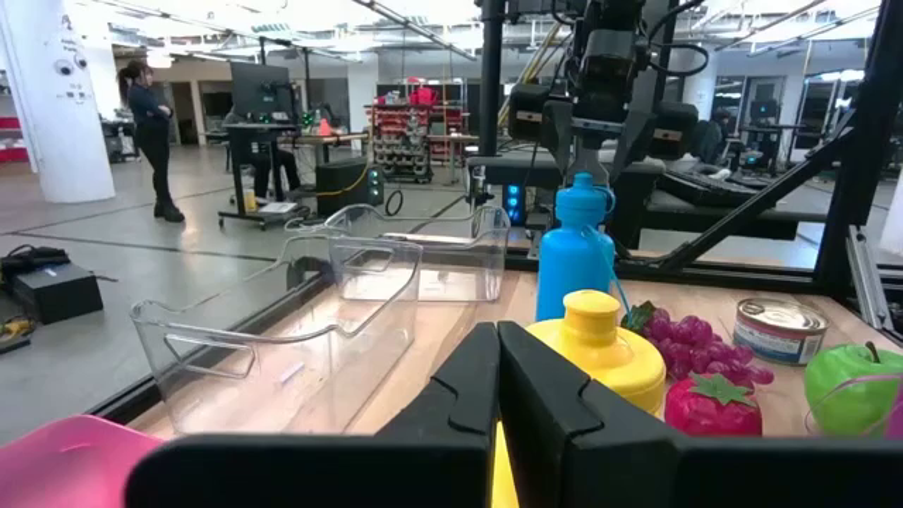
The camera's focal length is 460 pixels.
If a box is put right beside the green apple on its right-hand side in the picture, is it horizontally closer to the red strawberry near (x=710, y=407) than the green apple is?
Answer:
No.
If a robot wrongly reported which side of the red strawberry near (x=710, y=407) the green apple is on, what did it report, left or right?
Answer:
Left.
